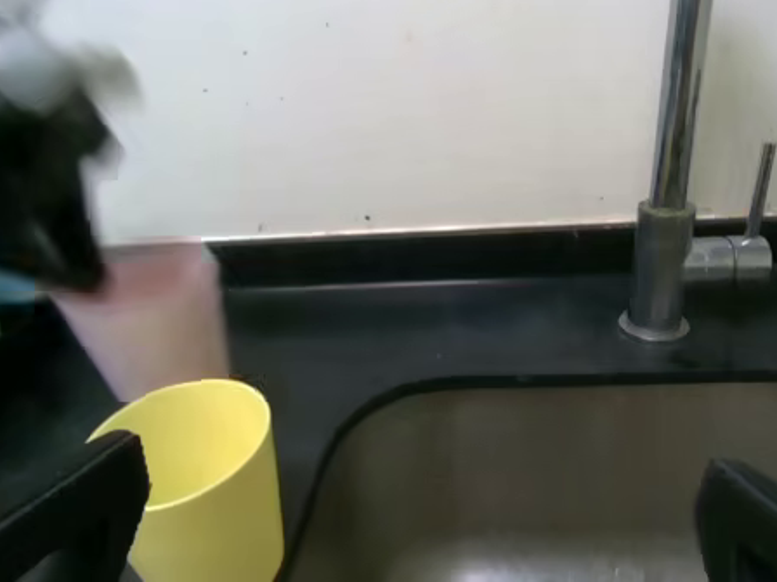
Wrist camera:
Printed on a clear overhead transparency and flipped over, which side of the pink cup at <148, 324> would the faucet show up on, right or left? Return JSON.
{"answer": "left"}
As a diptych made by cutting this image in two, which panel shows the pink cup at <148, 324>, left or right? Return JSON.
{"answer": "left"}
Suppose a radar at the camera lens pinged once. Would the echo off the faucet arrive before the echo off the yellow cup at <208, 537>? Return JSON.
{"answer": "no"}
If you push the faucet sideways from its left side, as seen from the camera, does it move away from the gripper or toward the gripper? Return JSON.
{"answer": "away from the gripper"}
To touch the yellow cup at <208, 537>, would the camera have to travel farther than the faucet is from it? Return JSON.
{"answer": "no"}
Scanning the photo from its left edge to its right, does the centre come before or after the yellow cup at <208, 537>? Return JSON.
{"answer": "after"}
